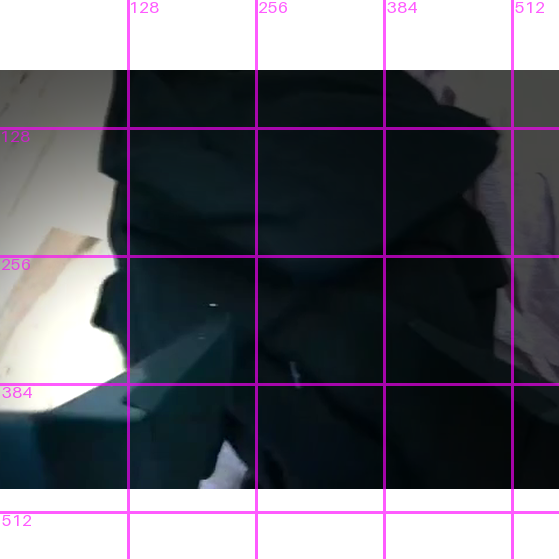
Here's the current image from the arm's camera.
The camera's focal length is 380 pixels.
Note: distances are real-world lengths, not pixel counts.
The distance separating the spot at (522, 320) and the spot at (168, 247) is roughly 163 mm.
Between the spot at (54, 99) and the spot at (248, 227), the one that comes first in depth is the spot at (248, 227).
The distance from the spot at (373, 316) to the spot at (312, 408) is 35 mm.
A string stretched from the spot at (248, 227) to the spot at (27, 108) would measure 191 mm.
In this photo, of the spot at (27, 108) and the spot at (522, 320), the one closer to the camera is the spot at (522, 320).
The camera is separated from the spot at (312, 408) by 121 mm.
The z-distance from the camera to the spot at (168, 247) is 136 mm.
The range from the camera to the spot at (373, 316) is 124 mm.
